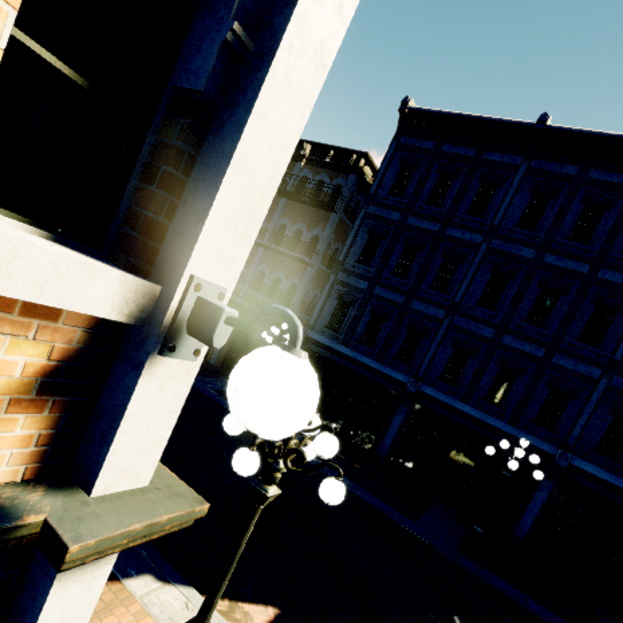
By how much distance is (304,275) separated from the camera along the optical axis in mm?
20334

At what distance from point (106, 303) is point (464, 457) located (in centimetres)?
1755

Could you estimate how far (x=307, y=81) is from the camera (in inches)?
66.9

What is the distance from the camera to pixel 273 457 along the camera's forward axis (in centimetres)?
409

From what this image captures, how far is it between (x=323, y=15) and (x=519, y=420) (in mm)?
15567

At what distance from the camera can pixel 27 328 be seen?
1.24 meters

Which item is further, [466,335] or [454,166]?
[454,166]

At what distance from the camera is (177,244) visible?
1545 mm

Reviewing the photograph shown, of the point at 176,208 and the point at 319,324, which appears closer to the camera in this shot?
the point at 176,208

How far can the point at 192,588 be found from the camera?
5.82 m

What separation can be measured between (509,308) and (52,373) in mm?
16224

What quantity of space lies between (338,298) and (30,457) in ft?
56.7

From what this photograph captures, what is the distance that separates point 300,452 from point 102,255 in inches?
121

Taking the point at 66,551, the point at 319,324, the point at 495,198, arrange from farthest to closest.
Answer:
the point at 319,324 → the point at 495,198 → the point at 66,551

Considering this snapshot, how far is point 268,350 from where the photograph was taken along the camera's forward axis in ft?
4.47

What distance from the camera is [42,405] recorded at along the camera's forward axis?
4.50 ft

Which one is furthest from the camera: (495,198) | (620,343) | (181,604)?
(495,198)

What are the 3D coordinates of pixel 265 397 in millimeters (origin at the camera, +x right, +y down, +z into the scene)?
(-140, 260, 1265)

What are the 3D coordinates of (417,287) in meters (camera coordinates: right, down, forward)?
(3.97, -0.86, 17.11)

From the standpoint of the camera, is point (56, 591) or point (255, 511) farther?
point (255, 511)

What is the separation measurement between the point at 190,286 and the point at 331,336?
1691 centimetres

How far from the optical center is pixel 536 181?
1629cm

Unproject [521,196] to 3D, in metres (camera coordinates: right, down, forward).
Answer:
(7.35, -4.00, 16.50)
